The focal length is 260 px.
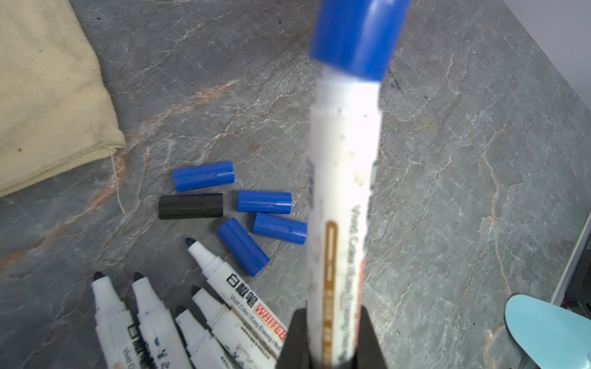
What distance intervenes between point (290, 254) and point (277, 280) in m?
0.017

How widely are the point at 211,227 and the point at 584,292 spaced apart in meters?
0.344

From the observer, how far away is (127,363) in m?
0.133

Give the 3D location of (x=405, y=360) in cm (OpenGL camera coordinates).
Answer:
(7.5, -11.1, -17.6)

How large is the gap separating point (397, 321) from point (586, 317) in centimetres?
18.3

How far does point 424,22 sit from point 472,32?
0.090 m

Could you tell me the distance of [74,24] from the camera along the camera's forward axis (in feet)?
0.591

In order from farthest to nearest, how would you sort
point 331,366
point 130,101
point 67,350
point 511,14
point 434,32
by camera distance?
point 511,14 → point 434,32 → point 130,101 → point 67,350 → point 331,366

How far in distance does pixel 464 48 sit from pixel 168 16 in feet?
1.126

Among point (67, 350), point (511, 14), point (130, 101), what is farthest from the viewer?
point (511, 14)

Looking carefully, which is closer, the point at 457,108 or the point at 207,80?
the point at 207,80

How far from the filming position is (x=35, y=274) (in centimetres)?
14.6

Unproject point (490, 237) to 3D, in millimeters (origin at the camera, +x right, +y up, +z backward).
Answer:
(182, -46, -231)

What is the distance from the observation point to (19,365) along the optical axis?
135 millimetres

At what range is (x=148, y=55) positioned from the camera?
199mm

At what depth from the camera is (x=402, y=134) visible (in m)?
0.242

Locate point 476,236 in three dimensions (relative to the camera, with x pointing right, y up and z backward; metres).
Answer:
(0.165, -0.044, -0.227)

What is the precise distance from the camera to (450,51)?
0.310 meters

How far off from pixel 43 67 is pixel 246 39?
13.0 centimetres

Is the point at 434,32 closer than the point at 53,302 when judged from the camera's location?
No

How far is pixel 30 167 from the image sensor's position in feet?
0.500

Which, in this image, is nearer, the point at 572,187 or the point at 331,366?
the point at 331,366

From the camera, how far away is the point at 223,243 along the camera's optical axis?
0.171m
